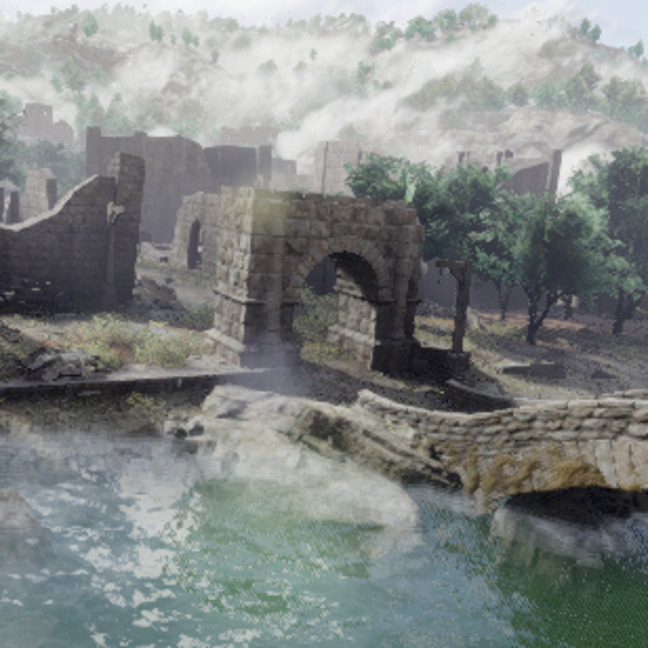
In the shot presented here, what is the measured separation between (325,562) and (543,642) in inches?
182

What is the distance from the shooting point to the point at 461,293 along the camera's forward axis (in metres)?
25.6

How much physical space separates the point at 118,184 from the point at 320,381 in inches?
543

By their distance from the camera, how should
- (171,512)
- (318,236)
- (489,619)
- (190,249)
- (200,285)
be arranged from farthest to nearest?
(190,249), (200,285), (318,236), (171,512), (489,619)

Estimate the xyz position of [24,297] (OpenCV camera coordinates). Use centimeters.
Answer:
(-1172, -105, 2516)

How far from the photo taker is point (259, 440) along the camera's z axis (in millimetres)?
18697

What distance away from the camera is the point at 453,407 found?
22.9m

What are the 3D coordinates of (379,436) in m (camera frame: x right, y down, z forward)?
(1.40, 2.97, 18.57)

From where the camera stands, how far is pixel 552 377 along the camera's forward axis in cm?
3216

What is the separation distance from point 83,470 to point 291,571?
564 cm

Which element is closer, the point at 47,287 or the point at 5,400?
the point at 5,400

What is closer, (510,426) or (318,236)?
(510,426)

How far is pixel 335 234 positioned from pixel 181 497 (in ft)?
37.8

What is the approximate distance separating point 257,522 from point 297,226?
10734 millimetres

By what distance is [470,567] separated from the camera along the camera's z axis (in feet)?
54.0

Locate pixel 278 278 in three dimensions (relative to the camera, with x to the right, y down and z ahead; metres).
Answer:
(-1.64, -1.60, 22.94)

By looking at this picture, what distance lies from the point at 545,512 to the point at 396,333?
10.6 m

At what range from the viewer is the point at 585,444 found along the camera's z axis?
49.7 feet

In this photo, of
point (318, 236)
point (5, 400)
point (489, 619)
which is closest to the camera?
point (489, 619)

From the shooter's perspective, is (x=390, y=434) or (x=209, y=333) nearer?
(x=390, y=434)

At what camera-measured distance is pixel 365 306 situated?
87.2ft

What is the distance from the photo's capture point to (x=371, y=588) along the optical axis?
14983 mm

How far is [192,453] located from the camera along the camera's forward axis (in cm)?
1767
